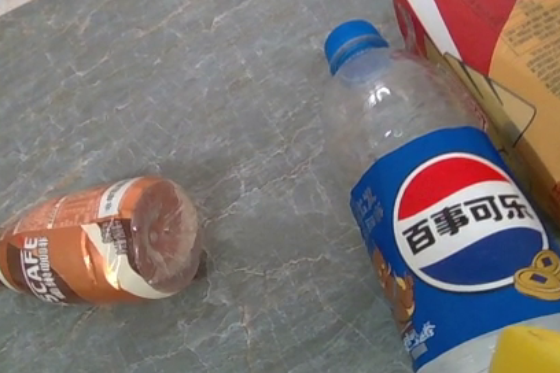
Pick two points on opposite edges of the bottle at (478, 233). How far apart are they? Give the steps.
Physical size ≈ 5.9 cm
Opposite edges: (376, 271), (534, 213)
Size in the image = sqrt((534 - 376)^2 + (271 - 213)^2) = 168 px
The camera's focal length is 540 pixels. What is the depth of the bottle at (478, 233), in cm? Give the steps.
Distance = focal length * physical size / size in the image = 540 * 5.9 / 168 = 19.0 cm
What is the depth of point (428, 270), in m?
0.18
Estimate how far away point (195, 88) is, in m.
0.36
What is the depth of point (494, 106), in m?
0.21
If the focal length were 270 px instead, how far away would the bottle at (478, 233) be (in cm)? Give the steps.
Distance = focal length * physical size / size in the image = 270 * 5.9 / 168 = 9.5 cm
